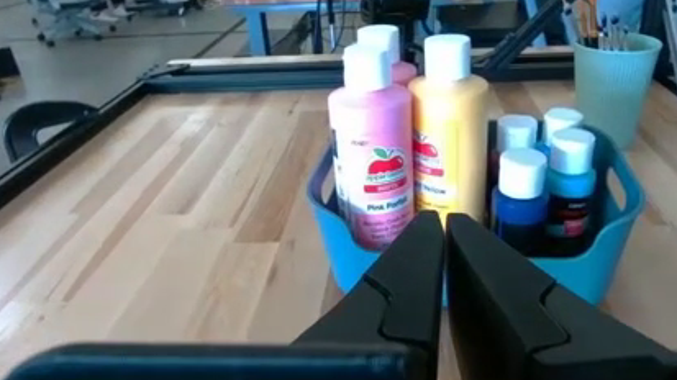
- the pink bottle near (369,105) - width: 1.8 inches
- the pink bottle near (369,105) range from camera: 11.6 inches
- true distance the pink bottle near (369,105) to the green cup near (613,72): 12.3 inches
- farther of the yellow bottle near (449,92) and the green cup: the green cup
